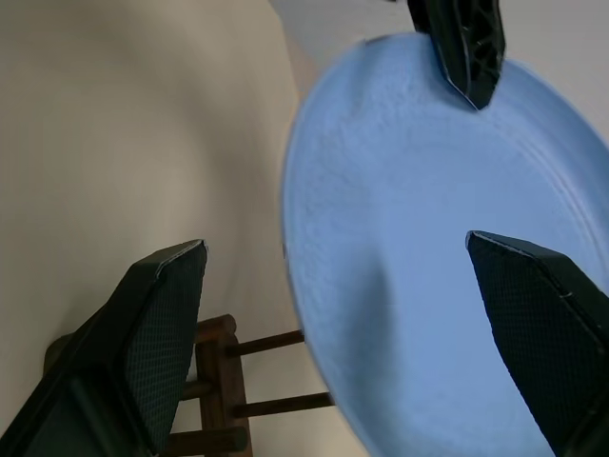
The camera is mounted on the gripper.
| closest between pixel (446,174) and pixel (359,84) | Pixel (359,84) |
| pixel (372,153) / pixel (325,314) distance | 71 millimetres |
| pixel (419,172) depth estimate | 164 millimetres |
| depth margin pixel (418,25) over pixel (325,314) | 57 millimetres |
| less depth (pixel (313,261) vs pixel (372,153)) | Pixel (313,261) |
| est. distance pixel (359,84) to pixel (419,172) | 46 millimetres |
